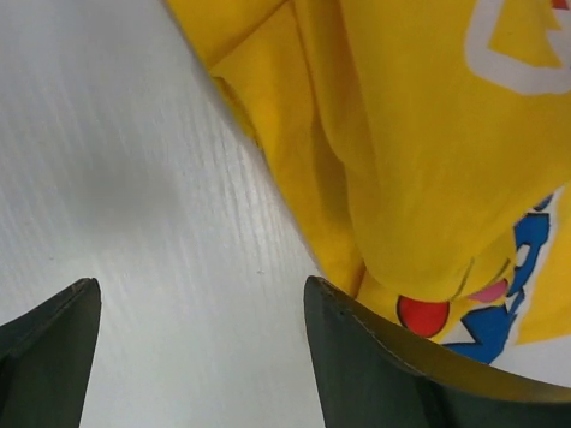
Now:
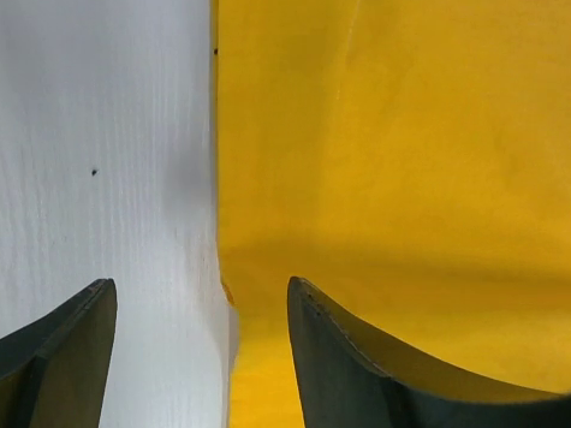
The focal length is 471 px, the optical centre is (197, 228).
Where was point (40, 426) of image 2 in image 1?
on the gripper
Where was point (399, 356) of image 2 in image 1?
on the gripper
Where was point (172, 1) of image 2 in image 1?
out of view
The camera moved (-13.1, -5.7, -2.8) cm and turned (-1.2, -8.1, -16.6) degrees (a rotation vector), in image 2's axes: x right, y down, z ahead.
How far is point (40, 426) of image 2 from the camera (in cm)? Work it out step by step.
Match in image 1: it moves with the camera, so can't triangulate
Estimated depth ≈ 8.2 cm
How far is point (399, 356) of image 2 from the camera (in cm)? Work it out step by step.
Match in image 1: it moves with the camera, so can't triangulate
Estimated depth ≈ 8.4 cm
